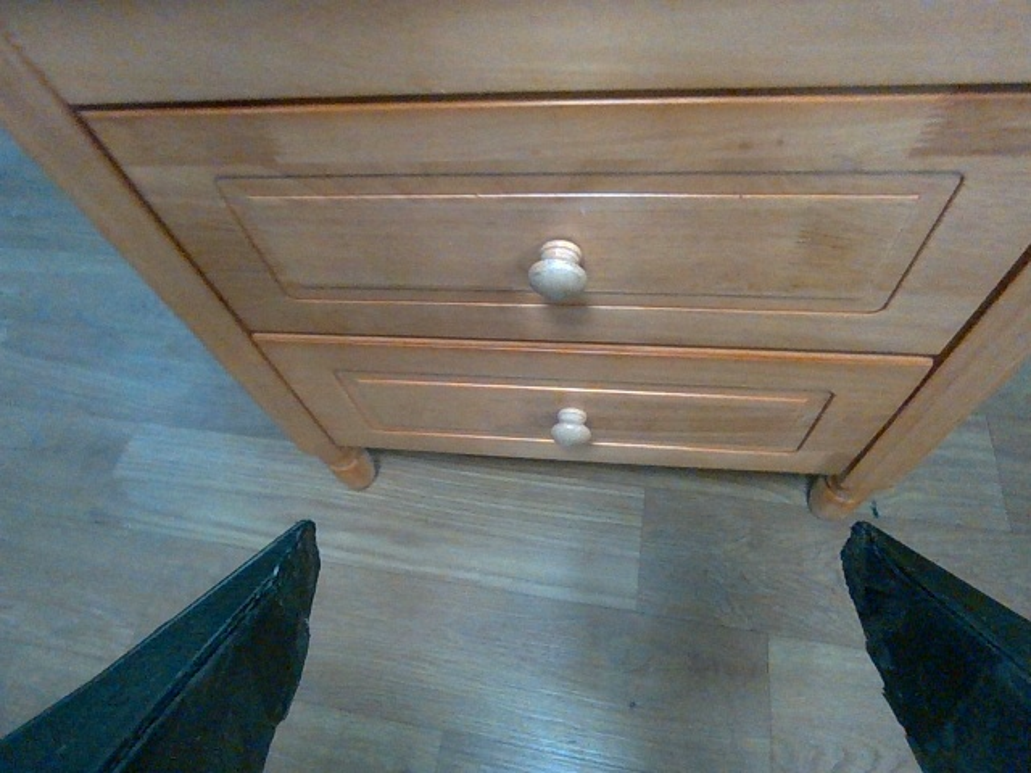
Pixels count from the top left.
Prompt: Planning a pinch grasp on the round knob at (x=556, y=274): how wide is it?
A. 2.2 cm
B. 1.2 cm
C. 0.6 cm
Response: A. 2.2 cm

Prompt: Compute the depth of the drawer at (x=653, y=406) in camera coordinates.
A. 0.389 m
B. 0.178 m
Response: A. 0.389 m

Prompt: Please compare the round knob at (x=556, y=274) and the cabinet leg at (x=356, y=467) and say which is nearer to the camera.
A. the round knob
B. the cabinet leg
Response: A. the round knob

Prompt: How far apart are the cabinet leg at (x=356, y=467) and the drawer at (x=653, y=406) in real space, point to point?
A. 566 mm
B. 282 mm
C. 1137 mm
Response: B. 282 mm

